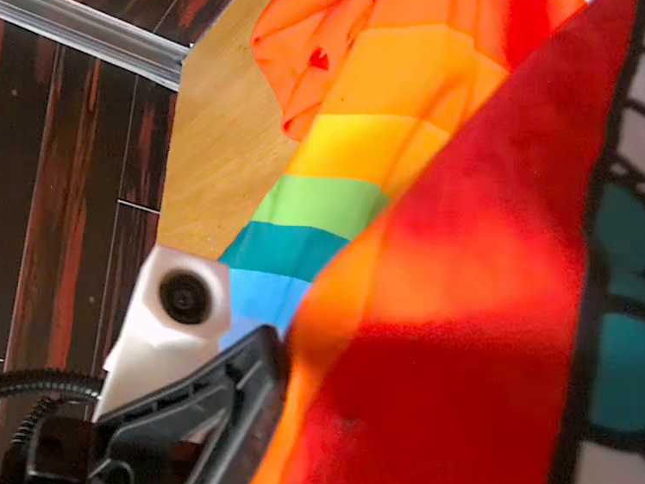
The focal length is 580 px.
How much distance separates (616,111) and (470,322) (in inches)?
2.15

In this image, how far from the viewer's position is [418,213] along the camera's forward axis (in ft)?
0.38

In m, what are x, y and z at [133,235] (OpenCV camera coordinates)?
(-0.266, -0.008, 0.783)

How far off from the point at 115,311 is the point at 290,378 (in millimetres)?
702

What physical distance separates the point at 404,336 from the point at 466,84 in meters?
0.20

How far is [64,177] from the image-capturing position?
2.422ft

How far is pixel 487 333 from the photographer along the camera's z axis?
0.10 m

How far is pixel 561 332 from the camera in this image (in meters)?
0.10

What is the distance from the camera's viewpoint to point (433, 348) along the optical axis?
3.99 inches

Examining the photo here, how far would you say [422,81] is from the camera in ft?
1.00

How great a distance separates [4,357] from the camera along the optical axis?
65.7 centimetres

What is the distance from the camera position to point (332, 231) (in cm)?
38.9

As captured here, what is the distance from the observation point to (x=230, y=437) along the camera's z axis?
0.357 ft

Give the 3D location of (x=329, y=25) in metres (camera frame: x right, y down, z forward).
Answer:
(-0.001, -0.117, 0.374)

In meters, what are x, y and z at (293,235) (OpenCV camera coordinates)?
(-0.024, -0.002, 0.423)
